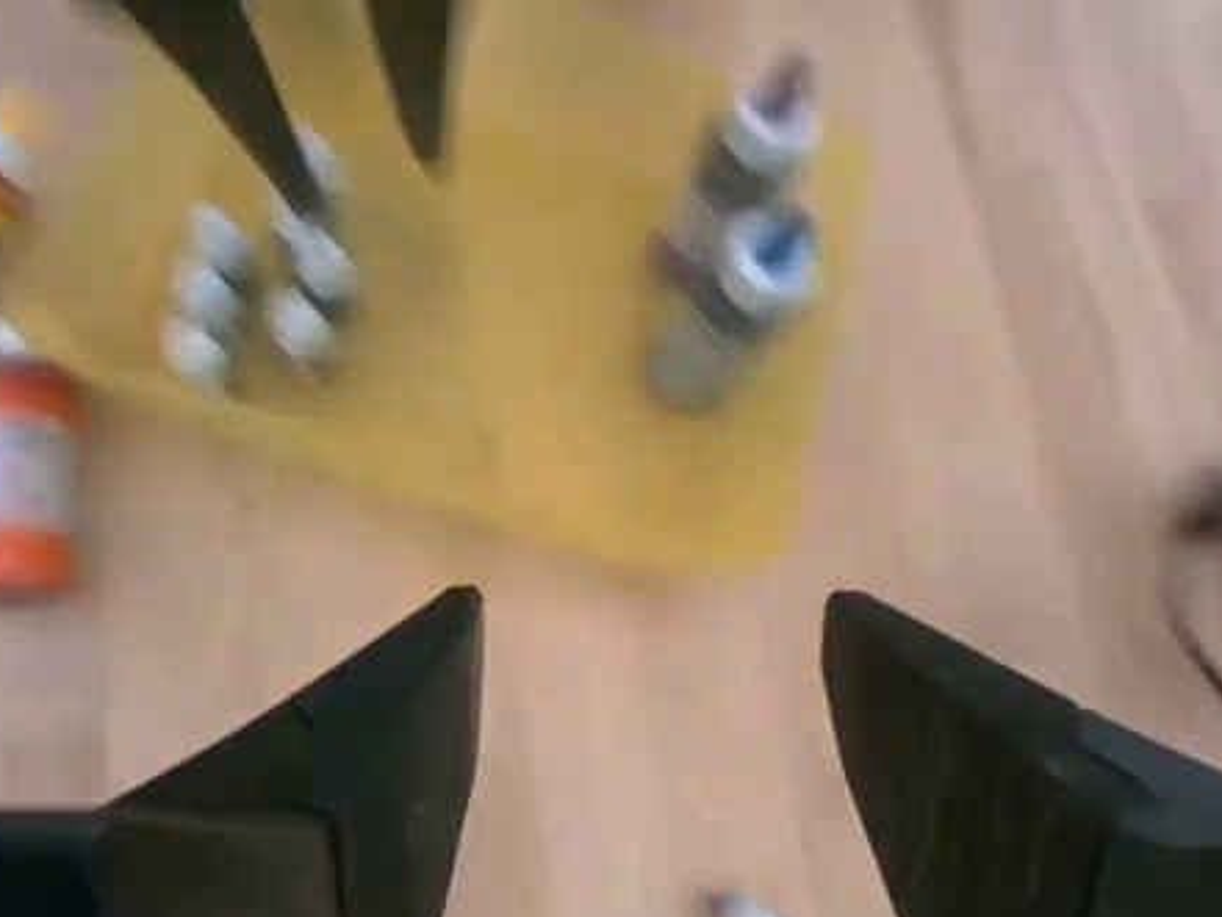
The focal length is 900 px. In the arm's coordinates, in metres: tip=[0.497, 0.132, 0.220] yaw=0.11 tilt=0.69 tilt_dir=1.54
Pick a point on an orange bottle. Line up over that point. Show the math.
Orange bottle: pixel (9, 544)
Spot straight below the gripper: (537, 745)
Error right in the image ≈ -0.168 m
Error up in the image ≈ 0.056 m
Image right, in the arm's axes = (cos(yaw), sin(yaw)) = (cos(0.11), sin(0.11)) = (0.994, 0.110)
Image up, in the arm's axes = (-sin(yaw), cos(yaw)) = (-0.110, 0.994)
Move = error right × image right + error up × image up = -0.168 × (0.994, 0.110) + 0.056 × (-0.110, 0.994) = (-0.173, 0.037) m
Target = tip + move = (0.497, 0.132) + (-0.173, 0.037) = (0.324, 0.169) m
Length of the move = √((-0.173)² + 0.037²) = 0.177 m
Already lined up (within 0.02 m)? 0.177 ≥ 0.02, so no
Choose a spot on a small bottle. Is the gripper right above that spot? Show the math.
Small bottle: pixel (741, 303)
Spot straight below the gripper: (537, 745)
Error right in the image ≈ 0.056 m
Error up in the image ≈ 0.130 m
Image right, in the arm's axes = (cos(yaw), sin(yaw)) = (cos(0.11), sin(0.11)) = (0.994, 0.110)
Image up, in the arm's axes = (-sin(yaw), cos(yaw)) = (-0.110, 0.994)
Move = error right × image right + error up × image up = 0.056 × (0.994, 0.110) + 0.130 × (-0.110, 0.994) = (0.041, 0.135) m
Target = tip + move = (0.497, 0.132) + (0.041, 0.135) = (0.538, 0.267) m
Length of the move = √(0.041² + 0.135²) = 0.141 m
Lined up (within 0.02 m)? 0.141 ≥ 0.02, so no
